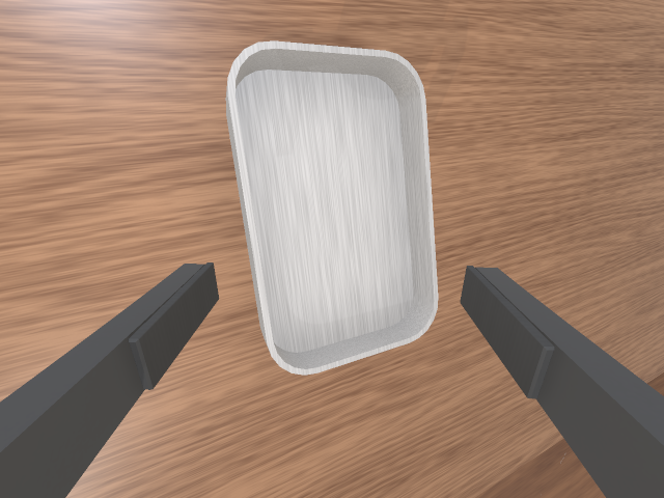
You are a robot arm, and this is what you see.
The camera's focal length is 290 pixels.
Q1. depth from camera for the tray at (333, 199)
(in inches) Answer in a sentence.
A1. The range from the camera to the tray at (333, 199) is 7.9 in.

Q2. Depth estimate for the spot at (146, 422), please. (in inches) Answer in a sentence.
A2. The camera sees the spot at (146, 422) at a depth of 6.9 in.

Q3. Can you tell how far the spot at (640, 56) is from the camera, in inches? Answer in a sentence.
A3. Relative to the camera, the spot at (640, 56) sits at a depth of 12.6 in.

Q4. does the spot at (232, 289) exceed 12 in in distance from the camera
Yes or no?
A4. No

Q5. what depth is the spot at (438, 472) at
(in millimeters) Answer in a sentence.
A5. Relative to the camera, the spot at (438, 472) sits at a depth of 268 mm.

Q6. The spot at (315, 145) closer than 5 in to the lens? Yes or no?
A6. No

